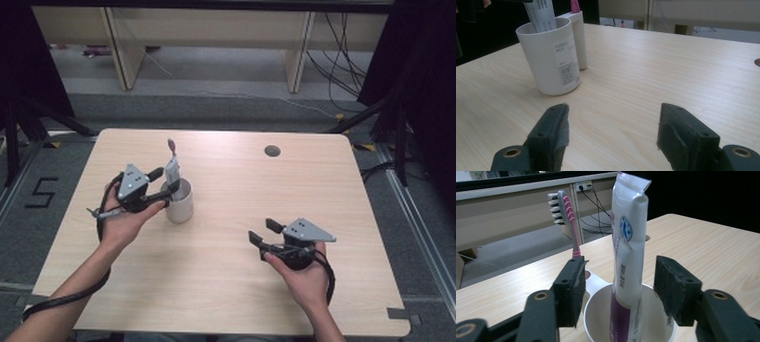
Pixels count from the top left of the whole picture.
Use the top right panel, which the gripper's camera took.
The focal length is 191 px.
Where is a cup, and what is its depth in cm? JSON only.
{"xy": [553, 57], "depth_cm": 24.8}
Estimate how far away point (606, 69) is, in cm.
34.3
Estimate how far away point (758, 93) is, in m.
0.242
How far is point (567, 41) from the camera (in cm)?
24.8
